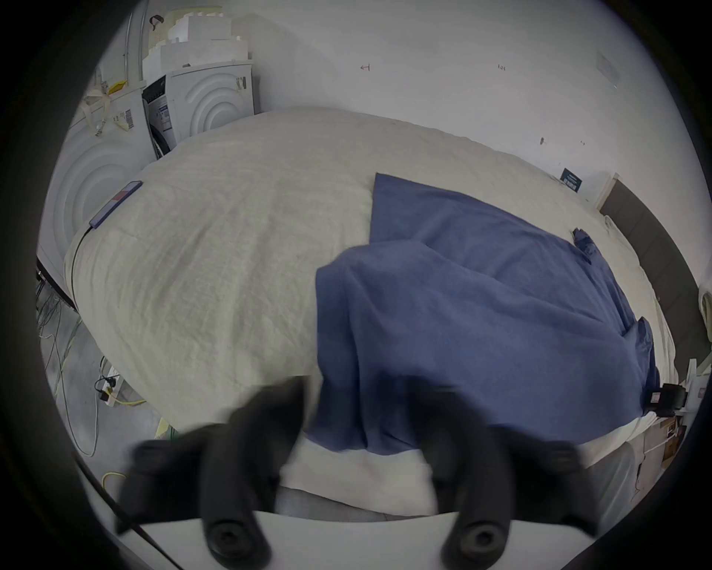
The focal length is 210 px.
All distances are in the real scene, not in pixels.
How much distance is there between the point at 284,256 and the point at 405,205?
15.9 cm

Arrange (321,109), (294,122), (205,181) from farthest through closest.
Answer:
(321,109)
(294,122)
(205,181)

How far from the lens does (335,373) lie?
0.436 feet

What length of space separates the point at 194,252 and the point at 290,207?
0.122 meters

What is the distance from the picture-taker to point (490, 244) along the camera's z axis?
0.220 metres

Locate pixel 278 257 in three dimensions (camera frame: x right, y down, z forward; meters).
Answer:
(-0.072, -0.026, 0.184)

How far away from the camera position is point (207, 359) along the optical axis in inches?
4.90

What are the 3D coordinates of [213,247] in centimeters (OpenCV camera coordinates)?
(-15.0, -4.0, 18.5)

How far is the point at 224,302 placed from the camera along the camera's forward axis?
5.98 inches

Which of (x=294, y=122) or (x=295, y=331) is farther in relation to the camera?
(x=294, y=122)

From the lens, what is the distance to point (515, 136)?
2.283 ft

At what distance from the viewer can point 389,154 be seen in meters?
0.366

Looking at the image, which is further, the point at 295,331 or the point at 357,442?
the point at 295,331

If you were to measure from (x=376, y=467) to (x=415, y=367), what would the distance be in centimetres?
7.3

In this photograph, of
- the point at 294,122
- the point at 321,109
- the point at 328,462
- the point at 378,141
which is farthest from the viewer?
the point at 321,109

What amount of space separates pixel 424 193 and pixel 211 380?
0.324 metres

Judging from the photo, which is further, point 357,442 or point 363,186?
point 363,186

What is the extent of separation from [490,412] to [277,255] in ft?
0.760

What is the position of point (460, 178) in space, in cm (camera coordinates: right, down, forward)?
(20.2, -20.8, 34.2)

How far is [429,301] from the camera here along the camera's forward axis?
15.8 cm

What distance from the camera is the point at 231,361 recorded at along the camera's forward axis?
0.127m

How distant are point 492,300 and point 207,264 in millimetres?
273

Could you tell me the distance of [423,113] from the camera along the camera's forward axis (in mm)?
788
